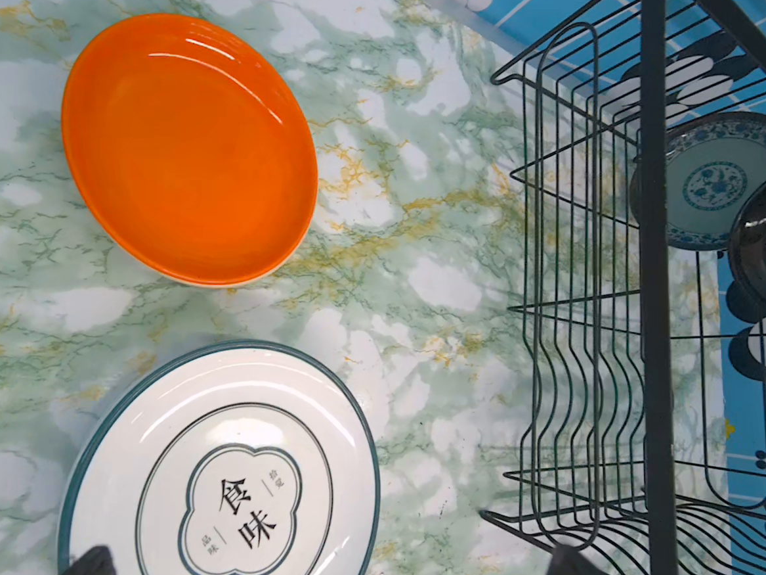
In this shot, the vertical image direction of the cream plate @ (224,489) with respect to the orange plate @ (190,147) is down.
Compared with the jaws, the orange plate @ (190,147) is further to the left in the image.
Direction to move the gripper sideways, toward the cream plate @ (224,489): left.
